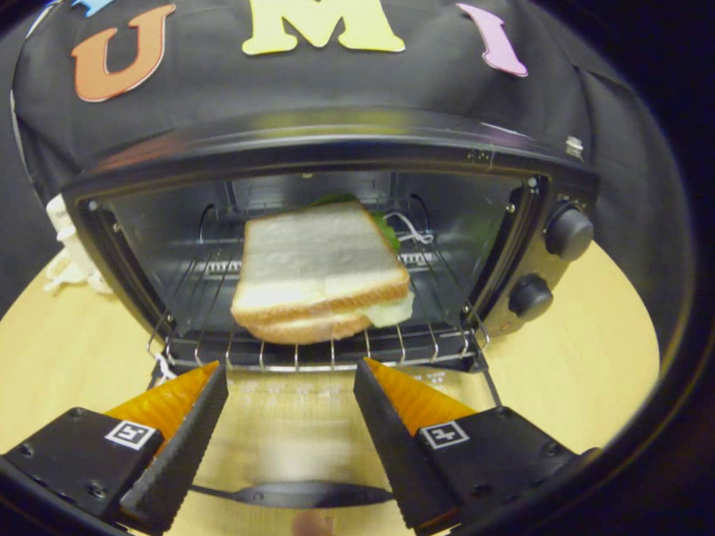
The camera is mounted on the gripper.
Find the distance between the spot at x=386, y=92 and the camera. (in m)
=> 0.438 metres.
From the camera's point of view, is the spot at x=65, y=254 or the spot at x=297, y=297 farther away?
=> The spot at x=65, y=254.
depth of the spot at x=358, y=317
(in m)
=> 0.148 metres.
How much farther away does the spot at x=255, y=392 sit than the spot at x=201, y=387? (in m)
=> 0.080 metres.
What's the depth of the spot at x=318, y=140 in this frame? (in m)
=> 0.096 metres.
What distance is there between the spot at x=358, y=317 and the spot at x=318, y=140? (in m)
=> 0.105 metres.
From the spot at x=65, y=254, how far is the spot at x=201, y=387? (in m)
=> 0.477 metres.
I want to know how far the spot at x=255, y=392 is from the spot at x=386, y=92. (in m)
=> 0.599 metres.
